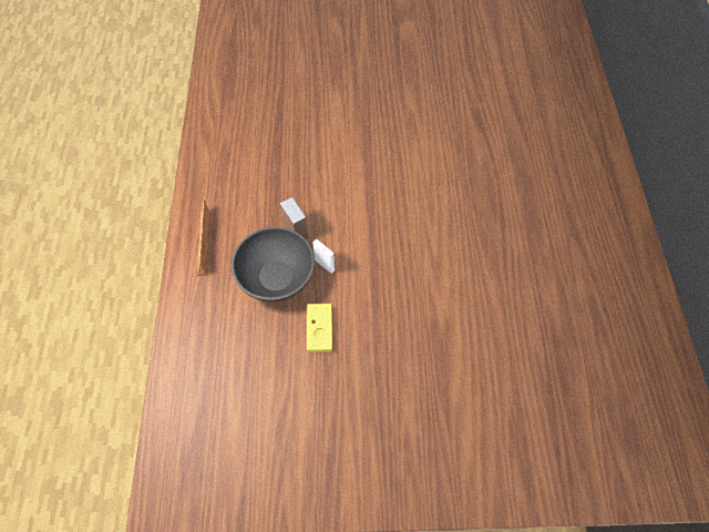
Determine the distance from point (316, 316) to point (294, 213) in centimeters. 20cm
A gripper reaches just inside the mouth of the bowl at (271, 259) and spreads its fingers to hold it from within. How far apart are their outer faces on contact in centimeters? 14cm
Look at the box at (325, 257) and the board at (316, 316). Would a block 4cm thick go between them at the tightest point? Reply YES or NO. YES
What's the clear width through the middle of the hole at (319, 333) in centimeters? 2cm
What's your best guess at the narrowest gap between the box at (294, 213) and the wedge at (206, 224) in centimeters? 15cm
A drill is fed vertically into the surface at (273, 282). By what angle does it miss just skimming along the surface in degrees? 90 degrees
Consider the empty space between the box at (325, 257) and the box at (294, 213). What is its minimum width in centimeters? 5cm
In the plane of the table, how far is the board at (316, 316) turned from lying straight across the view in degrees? 88 degrees
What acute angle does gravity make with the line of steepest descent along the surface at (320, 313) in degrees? 90 degrees
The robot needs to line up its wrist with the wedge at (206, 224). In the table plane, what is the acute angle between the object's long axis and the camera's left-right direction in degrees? 86 degrees
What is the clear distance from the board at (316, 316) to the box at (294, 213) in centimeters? 14cm
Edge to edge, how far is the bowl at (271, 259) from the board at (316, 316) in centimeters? 3cm
